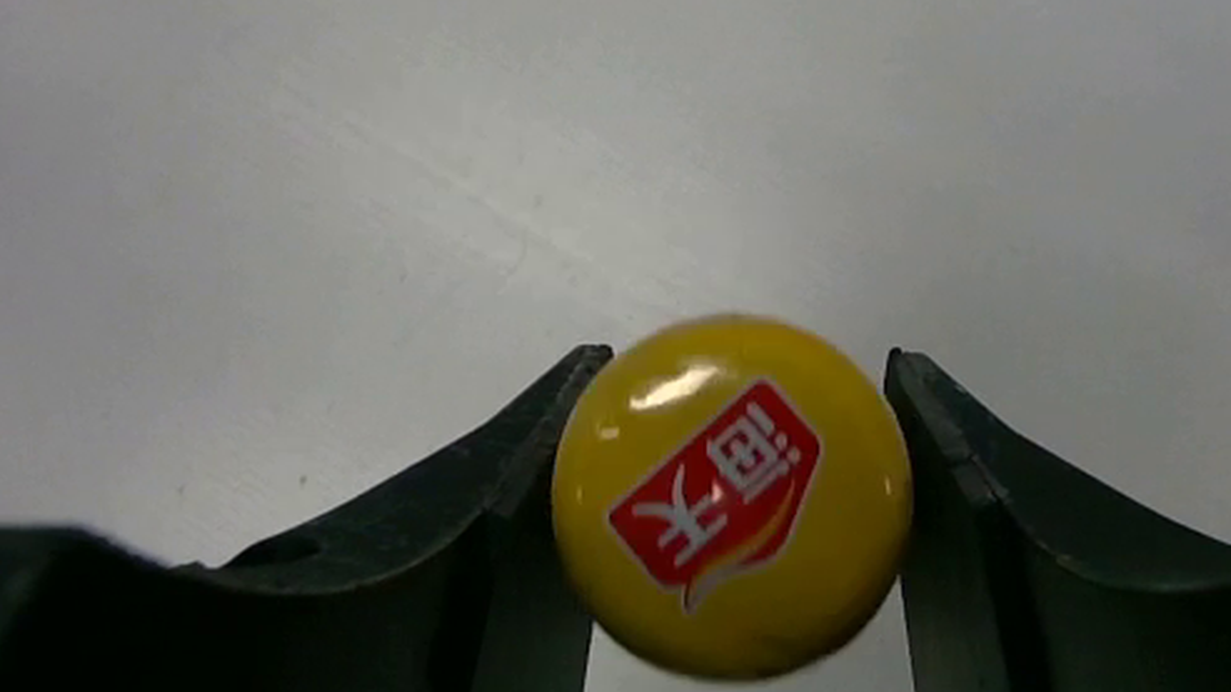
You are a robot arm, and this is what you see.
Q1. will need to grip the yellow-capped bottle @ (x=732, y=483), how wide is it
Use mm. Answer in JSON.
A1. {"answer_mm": 36}

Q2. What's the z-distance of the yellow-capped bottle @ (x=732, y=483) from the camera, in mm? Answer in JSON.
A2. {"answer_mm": 93}

